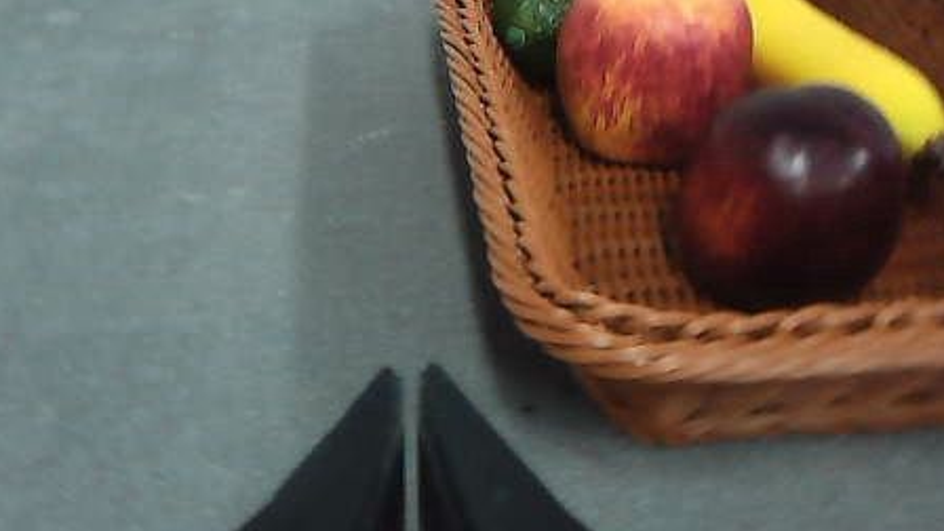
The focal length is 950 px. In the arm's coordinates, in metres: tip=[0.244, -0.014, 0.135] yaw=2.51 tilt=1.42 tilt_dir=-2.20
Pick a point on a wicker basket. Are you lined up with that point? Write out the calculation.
Wicker basket: pixel (565, 291)
Where the gripper would land if lowered straight down: below the image
Offset right in the image: about 0.034 m
Offset up in the image: about 0.084 m
Image right, in the arm's axes = (cos(yaw), sin(yaw)) = (cos(2.51), sin(2.51)) = (-0.807, 0.590)
Image up, in the arm's axes = (-sin(yaw), cos(yaw)) = (-0.590, -0.807)
Move = offset right * image right + offset up * image up = 0.034 * (-0.807, 0.590) + 0.084 * (-0.590, -0.807) = (-0.077, -0.048) m
New position = tip + move = (0.244, -0.014) + (-0.077, -0.048) = (0.167, -0.062) m
Length of the move = sqrt((-0.077)^2 + (-0.048)^2) = 0.091 m
Lined up (within 0.02 m)? 0.091 >= 0.02, so no
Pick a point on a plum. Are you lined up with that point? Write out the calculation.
Plum: pixel (793, 194)
Where the gripper would land if lowered straight down: below the image
Offset right in the image: about 0.102 m
Offset up in the image: about 0.128 m
Image right, in the arm's axes = (cos(yaw), sin(yaw)) = (cos(2.51), sin(2.51)) = (-0.807, 0.590)
Image up, in the arm's axes = (-sin(yaw), cos(yaw)) = (-0.590, -0.807)
Move = offset right * image right + offset up * image up = 0.102 * (-0.807, 0.590) + 0.128 * (-0.590, -0.807) = (-0.158, -0.043) m
New position = tip + move = (0.244, -0.014) + (-0.158, -0.043) = (0.086, -0.057) m
Length of the move = sqrt((-0.158)^2 + (-0.043)^2) = 0.164 m
Lined up (within 0.02 m)? 0.164 >= 0.02, so no
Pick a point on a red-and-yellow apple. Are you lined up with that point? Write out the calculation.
Red-and-yellow apple: pixel (652, 60)
Where the gripper would land if lowered straight down: below the image
Offset right in the image: about 0.081 m
Offset up in the image: about 0.206 m
Image right, in the arm's axes = (cos(yaw), sin(yaw)) = (cos(2.51), sin(2.51)) = (-0.807, 0.590)
Image up, in the arm's axes = (-sin(yaw), cos(yaw)) = (-0.590, -0.807)
Move = offset right * image right + offset up * image up = 0.081 * (-0.807, 0.590) + 0.206 * (-0.590, -0.807) = (-0.187, -0.118) m
New position = tip + move = (0.244, -0.014) + (-0.187, -0.118) = (0.057, -0.132) m
Length of the move = sqrt((-0.187)^2 + (-0.118)^2) = 0.221 m
Lined up (within 0.02 m)? 0.221 >= 0.02, so no
